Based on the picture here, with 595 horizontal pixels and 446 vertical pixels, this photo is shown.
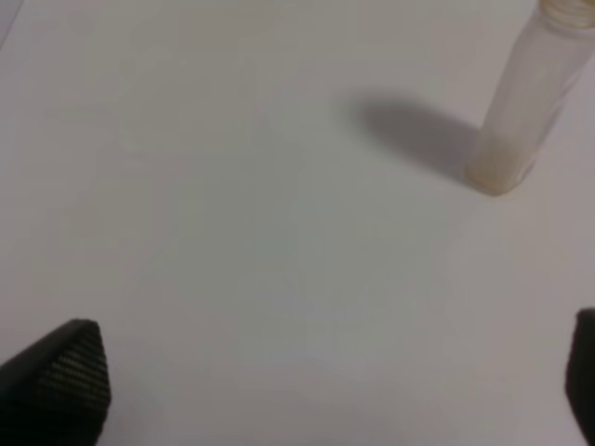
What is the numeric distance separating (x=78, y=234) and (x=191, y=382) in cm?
13.0

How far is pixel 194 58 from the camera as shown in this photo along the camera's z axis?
49.1cm

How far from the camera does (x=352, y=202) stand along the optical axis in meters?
0.385

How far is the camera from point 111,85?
1.524ft

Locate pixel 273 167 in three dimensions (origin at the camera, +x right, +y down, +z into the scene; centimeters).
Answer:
(-1.6, -3.7, 40.5)

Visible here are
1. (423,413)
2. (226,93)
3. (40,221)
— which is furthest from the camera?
(226,93)

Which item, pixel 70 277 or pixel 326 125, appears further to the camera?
pixel 326 125

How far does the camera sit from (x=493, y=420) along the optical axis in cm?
29.0

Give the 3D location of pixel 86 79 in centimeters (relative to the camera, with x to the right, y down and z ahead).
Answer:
(-17.2, -11.6, 47.0)

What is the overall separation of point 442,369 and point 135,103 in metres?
0.305

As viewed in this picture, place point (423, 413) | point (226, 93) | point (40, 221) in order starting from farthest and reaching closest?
point (226, 93) → point (40, 221) → point (423, 413)

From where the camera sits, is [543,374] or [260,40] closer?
[543,374]

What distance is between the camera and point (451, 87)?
0.468 m

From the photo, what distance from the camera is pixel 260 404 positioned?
0.293 meters

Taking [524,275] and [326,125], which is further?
[326,125]

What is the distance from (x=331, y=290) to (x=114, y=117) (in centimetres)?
22.5

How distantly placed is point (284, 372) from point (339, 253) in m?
0.087

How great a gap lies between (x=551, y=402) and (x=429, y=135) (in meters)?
0.211

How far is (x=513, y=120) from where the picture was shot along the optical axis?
0.352 m

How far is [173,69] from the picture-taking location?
1.576 ft

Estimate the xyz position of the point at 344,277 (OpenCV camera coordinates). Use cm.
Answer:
(2.9, 3.5, 34.5)

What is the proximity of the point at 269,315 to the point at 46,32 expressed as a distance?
1.177ft

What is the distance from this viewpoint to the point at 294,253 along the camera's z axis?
356 millimetres
